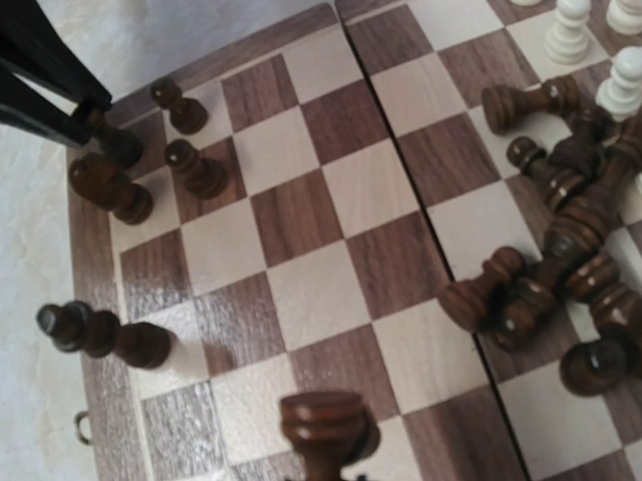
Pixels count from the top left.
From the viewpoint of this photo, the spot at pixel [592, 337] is 14.1 centimeters away.
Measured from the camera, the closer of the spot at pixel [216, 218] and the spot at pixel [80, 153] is the spot at pixel [216, 218].
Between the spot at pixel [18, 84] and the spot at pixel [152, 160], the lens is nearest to the spot at pixel [18, 84].
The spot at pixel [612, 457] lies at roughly 12.8 centimeters from the camera.
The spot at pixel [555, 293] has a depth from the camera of 13.9 centimeters.
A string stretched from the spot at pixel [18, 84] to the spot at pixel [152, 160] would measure 6.6 centimeters.
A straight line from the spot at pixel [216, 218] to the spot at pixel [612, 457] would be 15.6 centimeters long.
